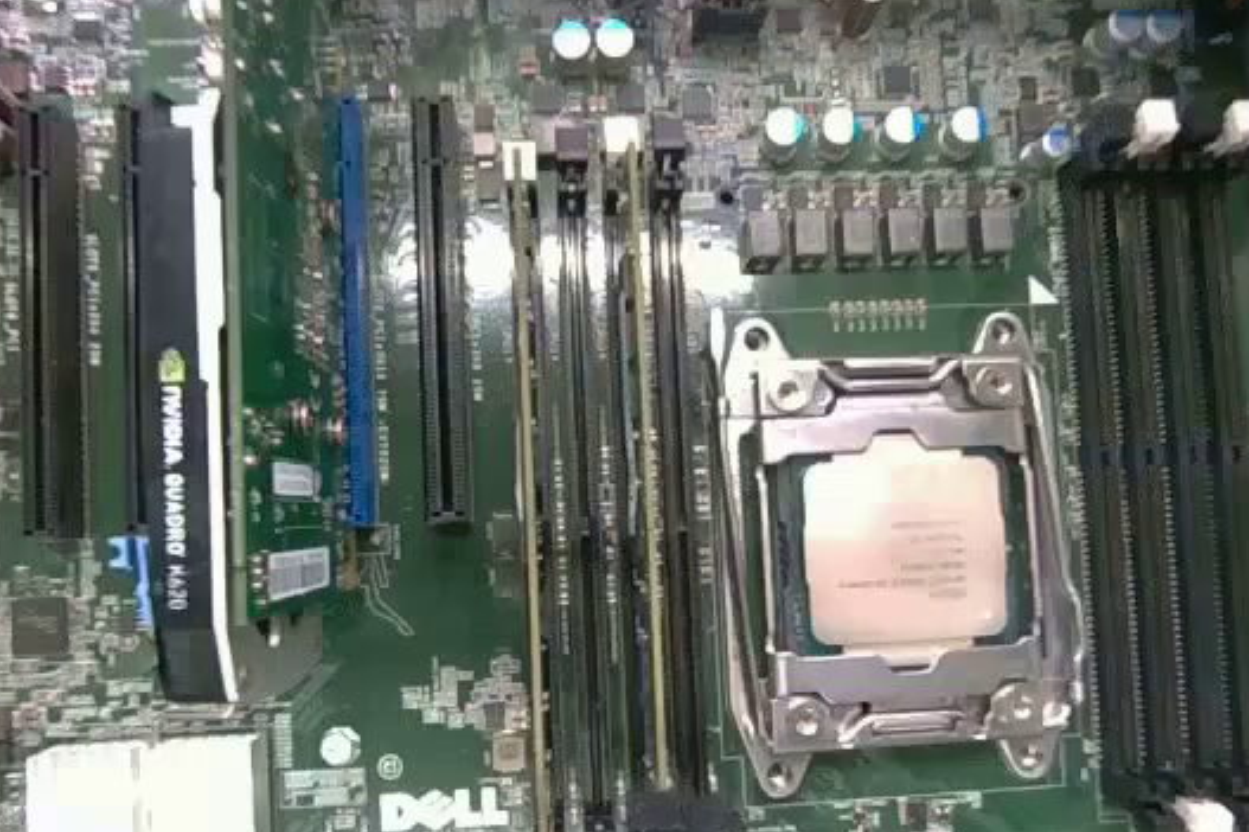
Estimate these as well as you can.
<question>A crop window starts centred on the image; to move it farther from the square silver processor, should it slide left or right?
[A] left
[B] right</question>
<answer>[A] left</answer>
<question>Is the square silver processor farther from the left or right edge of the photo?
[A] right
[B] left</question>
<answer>[B] left</answer>
